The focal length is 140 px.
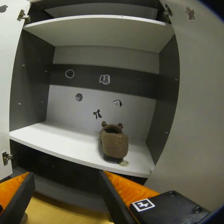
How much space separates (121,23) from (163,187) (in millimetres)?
488

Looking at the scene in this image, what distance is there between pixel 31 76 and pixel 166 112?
0.513 meters

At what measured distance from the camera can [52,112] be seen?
0.606 m

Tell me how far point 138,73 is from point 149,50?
0.447ft

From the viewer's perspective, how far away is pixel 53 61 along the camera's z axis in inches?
22.62

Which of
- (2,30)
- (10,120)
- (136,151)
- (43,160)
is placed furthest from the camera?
(43,160)

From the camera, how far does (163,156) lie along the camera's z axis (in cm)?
27.8

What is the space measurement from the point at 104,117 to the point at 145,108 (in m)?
0.191

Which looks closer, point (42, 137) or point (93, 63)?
point (42, 137)

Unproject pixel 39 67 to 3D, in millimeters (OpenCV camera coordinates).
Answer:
(-294, -227, 479)

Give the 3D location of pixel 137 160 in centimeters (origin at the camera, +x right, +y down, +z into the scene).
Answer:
(9.2, 16.5, 38.9)

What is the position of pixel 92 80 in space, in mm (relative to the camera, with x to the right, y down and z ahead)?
(-82, -159, 575)

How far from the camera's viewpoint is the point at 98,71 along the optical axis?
0.568 metres

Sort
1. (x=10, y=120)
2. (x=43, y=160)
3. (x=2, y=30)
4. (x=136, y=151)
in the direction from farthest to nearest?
(x=43, y=160) → (x=136, y=151) → (x=10, y=120) → (x=2, y=30)

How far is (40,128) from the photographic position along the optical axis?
1.568 ft

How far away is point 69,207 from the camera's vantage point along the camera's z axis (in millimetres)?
388

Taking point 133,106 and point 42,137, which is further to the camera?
point 133,106

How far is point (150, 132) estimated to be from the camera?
545 millimetres

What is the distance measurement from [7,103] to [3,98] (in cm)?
2.8

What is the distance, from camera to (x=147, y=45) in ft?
1.557

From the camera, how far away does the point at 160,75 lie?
0.513 metres

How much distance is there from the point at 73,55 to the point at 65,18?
0.888 feet

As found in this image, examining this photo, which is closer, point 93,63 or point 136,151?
point 136,151
